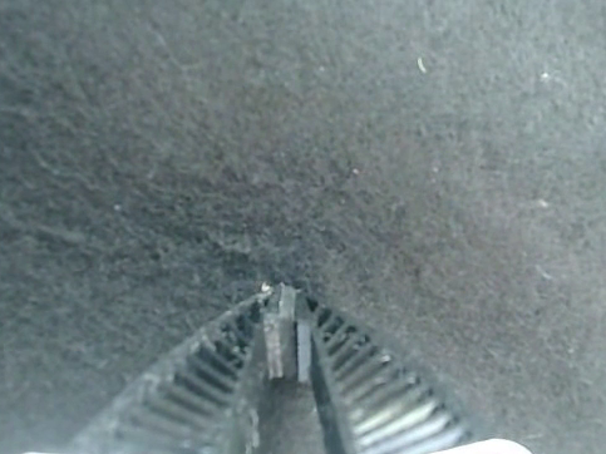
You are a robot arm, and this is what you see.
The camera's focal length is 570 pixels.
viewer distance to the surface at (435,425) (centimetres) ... 8.8
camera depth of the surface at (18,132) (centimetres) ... 12.4
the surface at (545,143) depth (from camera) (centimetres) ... 14.2
